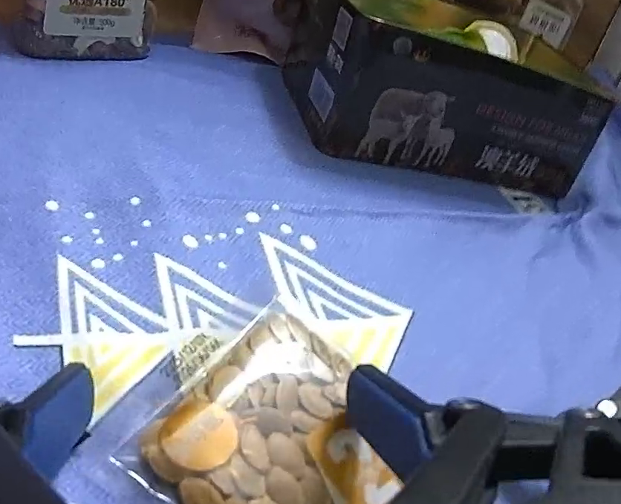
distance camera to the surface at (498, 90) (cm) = 29.7
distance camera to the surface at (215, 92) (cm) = 32.6
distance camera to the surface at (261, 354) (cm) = 16.2
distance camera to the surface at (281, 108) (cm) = 33.5
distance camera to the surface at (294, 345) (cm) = 16.9
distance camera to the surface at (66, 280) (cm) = 17.1
